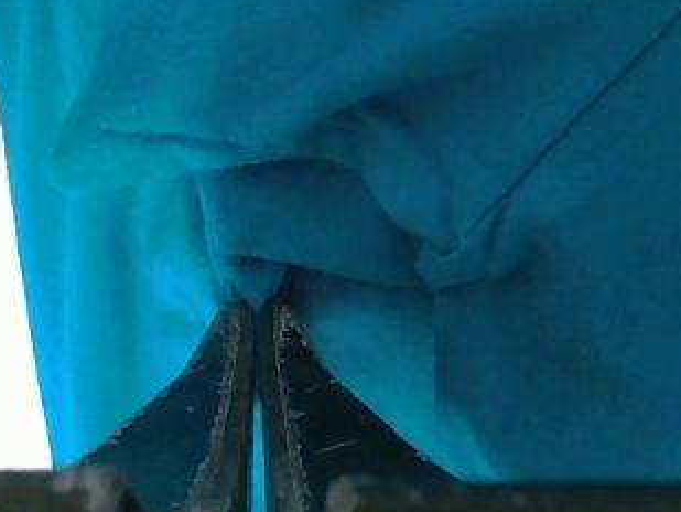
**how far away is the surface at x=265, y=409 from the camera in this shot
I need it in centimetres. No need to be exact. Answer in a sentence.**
Seen from the camera, the surface at x=265, y=409 lies at a depth of 10 centimetres.

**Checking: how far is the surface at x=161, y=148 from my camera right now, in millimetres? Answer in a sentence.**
The z-distance from the camera to the surface at x=161, y=148 is 141 millimetres.

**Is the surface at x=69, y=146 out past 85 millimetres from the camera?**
Yes

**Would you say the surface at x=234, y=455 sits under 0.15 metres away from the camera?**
Yes

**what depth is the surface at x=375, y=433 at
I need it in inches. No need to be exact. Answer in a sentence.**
In this image, the depth of the surface at x=375, y=433 is roughly 4 inches.

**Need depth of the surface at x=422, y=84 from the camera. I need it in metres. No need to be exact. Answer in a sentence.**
From the viewpoint of this photo, the surface at x=422, y=84 is 0.12 metres away.

